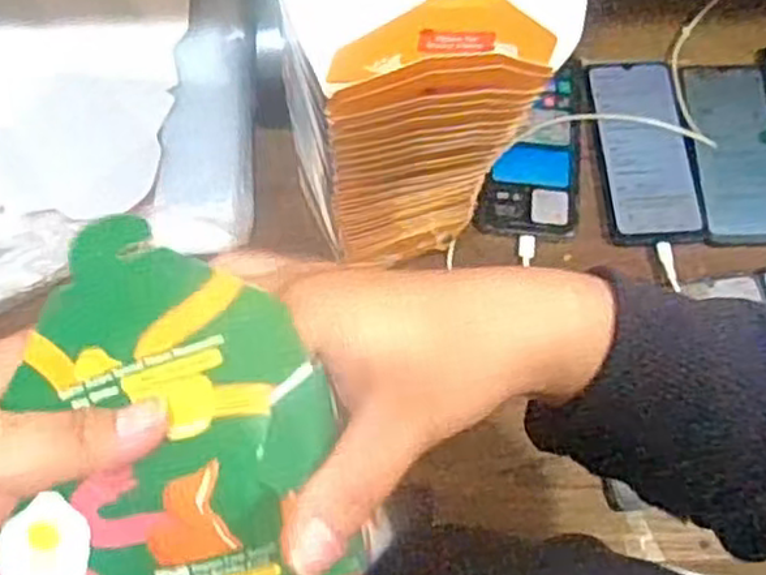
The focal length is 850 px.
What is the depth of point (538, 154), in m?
0.705
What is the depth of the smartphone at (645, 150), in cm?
71.0
